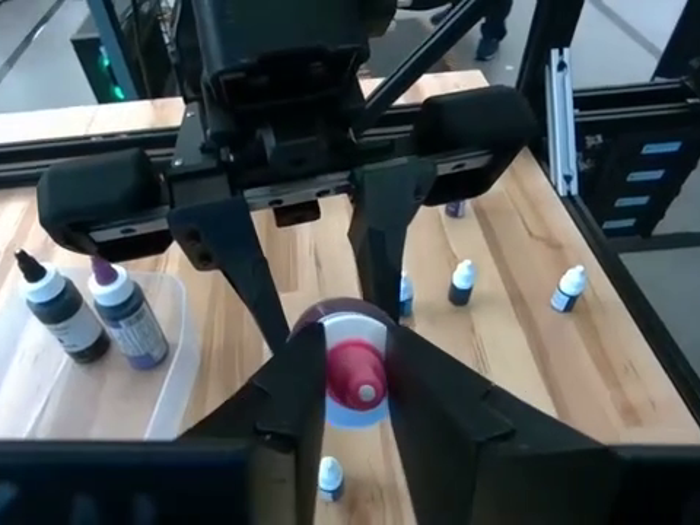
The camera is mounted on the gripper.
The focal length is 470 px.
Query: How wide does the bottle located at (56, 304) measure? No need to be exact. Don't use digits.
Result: Thirty-four millimetres.
